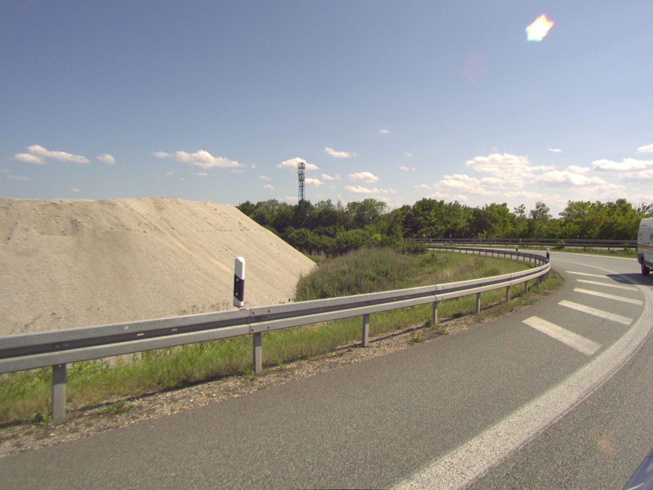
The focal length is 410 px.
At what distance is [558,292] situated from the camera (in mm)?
12193

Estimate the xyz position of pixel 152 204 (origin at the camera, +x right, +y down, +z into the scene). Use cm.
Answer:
(-1532, -347, 3671)

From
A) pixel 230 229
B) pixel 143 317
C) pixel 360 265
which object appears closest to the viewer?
pixel 143 317

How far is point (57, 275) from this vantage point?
79.3ft

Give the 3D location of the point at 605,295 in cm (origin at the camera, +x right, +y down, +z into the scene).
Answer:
(788, 138, 1108)

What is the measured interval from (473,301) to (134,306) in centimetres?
2059

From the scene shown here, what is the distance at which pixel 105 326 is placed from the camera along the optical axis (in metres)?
22.5

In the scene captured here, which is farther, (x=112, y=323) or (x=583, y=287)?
(x=112, y=323)

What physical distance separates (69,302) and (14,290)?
268 cm

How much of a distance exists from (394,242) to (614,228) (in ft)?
97.4

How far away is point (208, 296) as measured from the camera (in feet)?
93.1

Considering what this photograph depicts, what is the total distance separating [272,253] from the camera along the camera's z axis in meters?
47.4

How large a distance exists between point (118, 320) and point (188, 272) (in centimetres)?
693

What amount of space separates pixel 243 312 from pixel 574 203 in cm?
6155

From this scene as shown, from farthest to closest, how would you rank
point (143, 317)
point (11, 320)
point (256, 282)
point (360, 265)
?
1. point (360, 265)
2. point (256, 282)
3. point (143, 317)
4. point (11, 320)

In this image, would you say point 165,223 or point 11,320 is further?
point 165,223

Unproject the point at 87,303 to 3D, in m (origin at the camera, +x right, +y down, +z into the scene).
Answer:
(-13.31, 3.13, 23.41)

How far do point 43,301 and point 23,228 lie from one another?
6673 mm

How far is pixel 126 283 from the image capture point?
25.6 m

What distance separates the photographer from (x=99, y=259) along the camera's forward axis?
1037 inches

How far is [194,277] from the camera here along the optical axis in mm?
29413

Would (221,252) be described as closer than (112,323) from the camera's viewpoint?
No

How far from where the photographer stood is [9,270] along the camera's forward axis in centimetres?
2345
